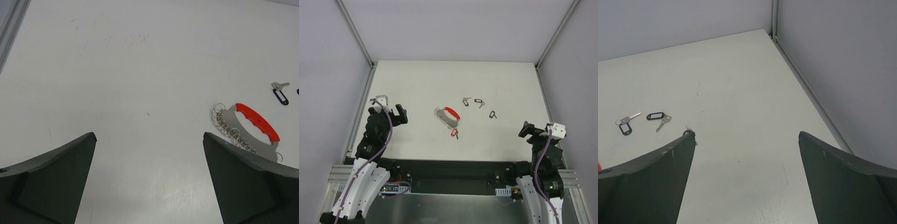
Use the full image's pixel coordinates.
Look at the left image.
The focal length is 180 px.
Q1. What's the z-distance of the spot at x=67, y=151 from the camera? Answer in a sentence.
A1. It's 10.2 centimetres away.

Q2. Find the distance between the spot at x=186, y=69 and the camera. Answer in a sentence.
A2. I'd estimate 42.3 centimetres.

Q3. depth from camera for the spot at x=197, y=110
Tell me briefly.
A3. Estimated at 38.8 centimetres.

Q4. From the camera, how far is the spot at x=205, y=72? Answer in a sentence.
A4. It's roughly 43.0 centimetres from the lens.

Q5. The spot at x=158, y=50 vs the spot at x=76, y=119: is the first one farther from the camera? Reply YES or NO.
A5. YES

Q6. I want to know how far the spot at x=180, y=28 is from the camera. Tell me briefly.
A6. 46.8 centimetres.

